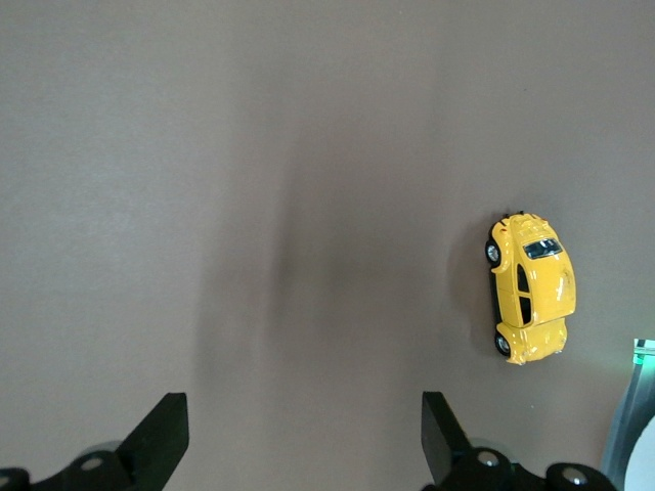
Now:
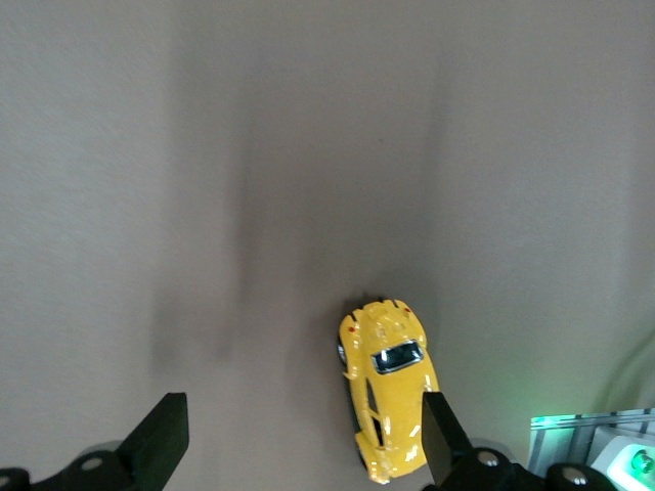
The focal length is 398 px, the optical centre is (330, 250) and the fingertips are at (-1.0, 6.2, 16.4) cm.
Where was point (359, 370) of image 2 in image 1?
[511, 260]
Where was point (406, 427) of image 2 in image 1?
[551, 302]
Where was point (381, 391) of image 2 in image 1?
[532, 272]
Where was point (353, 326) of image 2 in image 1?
[504, 228]
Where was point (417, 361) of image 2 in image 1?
[558, 252]
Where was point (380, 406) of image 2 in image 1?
[531, 285]
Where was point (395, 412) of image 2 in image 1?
[543, 289]
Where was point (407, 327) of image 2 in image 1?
[547, 230]
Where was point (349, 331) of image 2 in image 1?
[501, 232]
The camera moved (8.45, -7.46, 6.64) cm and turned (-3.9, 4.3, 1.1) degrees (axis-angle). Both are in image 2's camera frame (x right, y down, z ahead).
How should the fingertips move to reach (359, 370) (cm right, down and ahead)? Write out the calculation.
In image 1: (511, 260)
Lens distortion: small
Corrected for the turn = (511, 260) rotated by (3.9, -4.3, -1.1) degrees = (476, 230)
Parallax in y = 230 - 370 = -140 px
Pixels from centre = 230 - 250 = -20 px
Depth = (focal length * move down - pixels from centre * move ahead) / parallax = (398 * (-7.46) - (-20) * 6.64) / (-140) = (-2969.08 - (-132.8)) / (-140) = -2836.28 / (-140) = 20.3 cm
Right of the camera = (x - centre x) * depth / focal length = (359 - 330) * 20.3 / 398 = 1.5 cm
Down from the camera = (y - centre y) * depth / focal length = (370 - 250) * 20.3 / 398 = 6.1 cm
Offset = (right, down, depth) - fingertips = (1.5, 6.1, 20.3) - (-1.0, 6.2, 16.4) = (2.5, -0.1, 3.9) cm
Is that point where the fingertips would close? no
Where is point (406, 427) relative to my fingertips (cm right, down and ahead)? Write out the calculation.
In image 1: (551, 302)
Lens distortion: small
Corrected for the turn = (551, 302) rotated by (3.9, -4.3, -1.1) degrees = (513, 269)
Parallax in y = 269 - 427 = -158 px
Pixels from centre = 269 - 250 = 19 px
Depth = (focal length * move down - pixels from centre * move ahead) / parallax = (398 * (-7.46) - 19 * 6.64) / (-158) = (-2969.08 - 126.16) / (-158) = -3095.24 / (-158) = 19.6 cm
Right of the camera = (x - centre x) * depth / focal length = (406 - 330) * 19.6 / 398 = 3.7 cm
Down from the camera = (y - centre y) * depth / focal length = (427 - 250) * 19.6 / 398 = 8.7 cm
Offset = (right, down, depth) - fingertips = (3.7, 8.7, 19.6) - (-1.0, 6.2, 16.4) = (4.7, 2.5, 3.2) cm
Is that point where the fingertips would close? no
